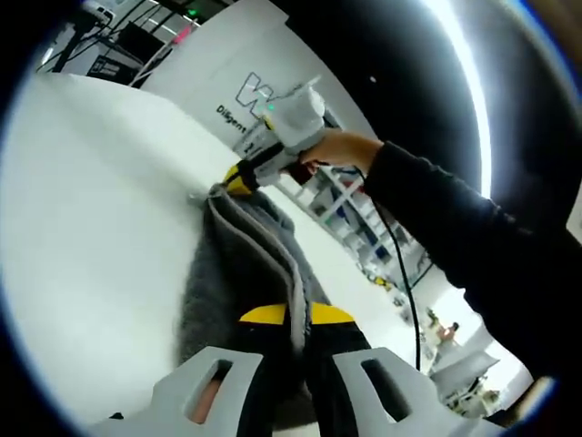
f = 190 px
1. Which of these two is further from the camera: the spot at (173, 339), the spot at (374, 325)? Answer in a sentence.
In this photo, of the spot at (173, 339) and the spot at (374, 325), the more distant one is the spot at (374, 325).
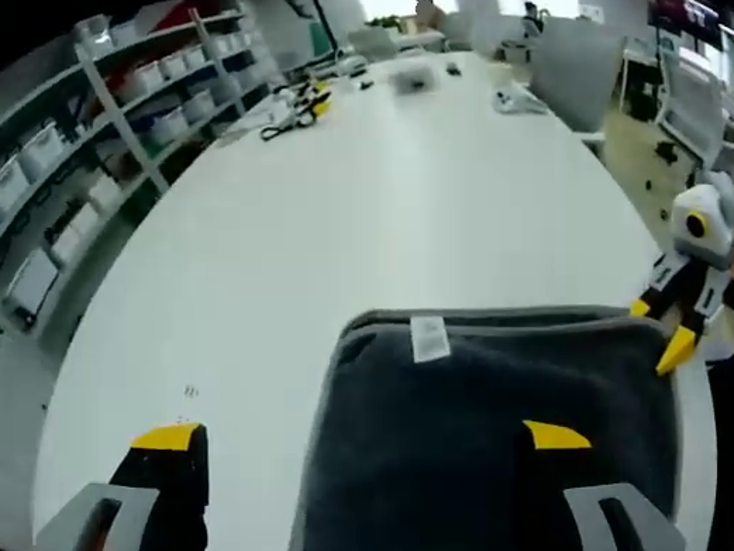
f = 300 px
2. Which of these two is further from the camera: the spot at (583, 350), the spot at (204, 109)? Answer in a sentence.
In this photo, of the spot at (583, 350) and the spot at (204, 109), the more distant one is the spot at (204, 109).
